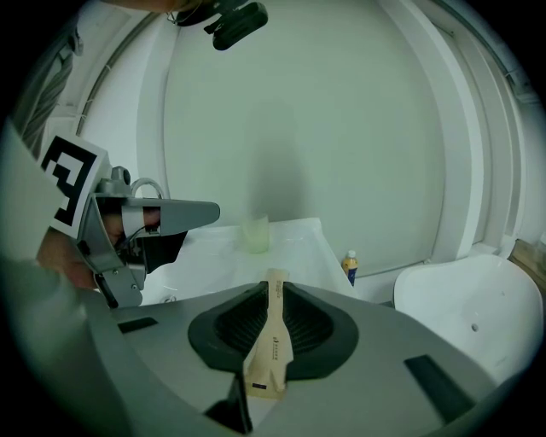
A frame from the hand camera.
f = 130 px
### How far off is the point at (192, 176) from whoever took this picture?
54.0 cm.

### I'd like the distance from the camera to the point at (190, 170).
53.4 cm.

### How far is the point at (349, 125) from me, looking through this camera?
40.0 cm.

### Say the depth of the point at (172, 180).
56.0 cm.

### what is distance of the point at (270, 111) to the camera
42.3 cm.

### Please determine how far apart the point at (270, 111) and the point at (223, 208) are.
46.0 cm.

